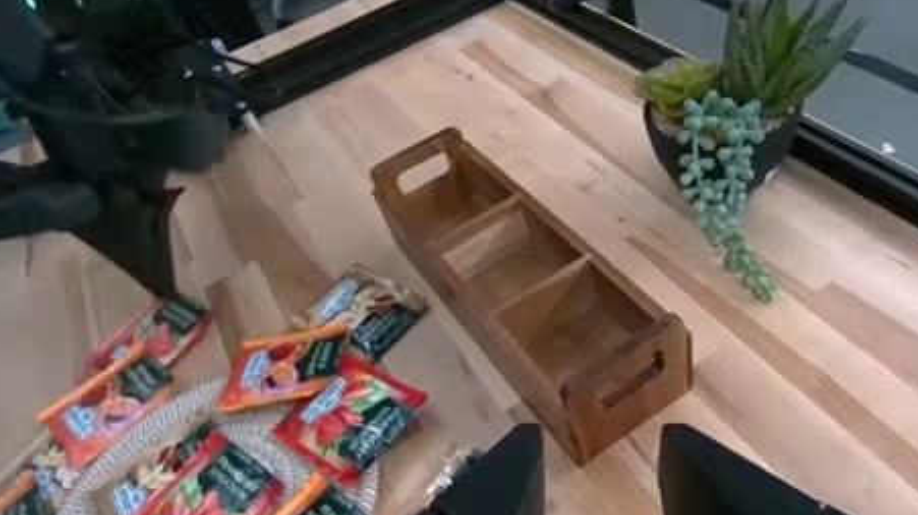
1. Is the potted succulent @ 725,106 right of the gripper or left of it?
Right.
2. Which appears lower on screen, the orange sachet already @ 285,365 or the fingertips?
The fingertips.
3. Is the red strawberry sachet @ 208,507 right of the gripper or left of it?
Left.
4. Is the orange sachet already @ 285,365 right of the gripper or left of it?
Left.
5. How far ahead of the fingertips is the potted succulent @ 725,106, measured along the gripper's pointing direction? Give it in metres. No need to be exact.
0.32 m.
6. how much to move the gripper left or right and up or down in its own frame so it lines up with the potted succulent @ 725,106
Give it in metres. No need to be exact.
Right: 0.09 m; up: 0.05 m.
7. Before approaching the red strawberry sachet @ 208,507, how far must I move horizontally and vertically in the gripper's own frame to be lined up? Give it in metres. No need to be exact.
Left: 0.19 m; down: 0.16 m.
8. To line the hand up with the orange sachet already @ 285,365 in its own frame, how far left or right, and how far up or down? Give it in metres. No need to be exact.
Left: 0.18 m; down: 0.11 m.
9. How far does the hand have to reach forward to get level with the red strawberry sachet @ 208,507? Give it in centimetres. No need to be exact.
20 cm.
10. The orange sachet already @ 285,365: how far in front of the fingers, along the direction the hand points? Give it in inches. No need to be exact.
11 in.
